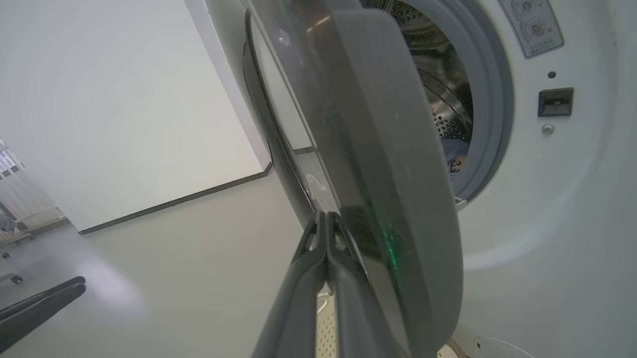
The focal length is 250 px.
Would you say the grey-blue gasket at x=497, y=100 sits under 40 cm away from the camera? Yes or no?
yes
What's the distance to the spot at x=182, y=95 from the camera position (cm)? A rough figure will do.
140 cm
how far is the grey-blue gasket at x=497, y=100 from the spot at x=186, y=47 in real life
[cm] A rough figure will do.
155 cm
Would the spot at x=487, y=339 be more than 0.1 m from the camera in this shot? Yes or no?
yes
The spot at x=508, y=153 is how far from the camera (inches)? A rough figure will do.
8 in
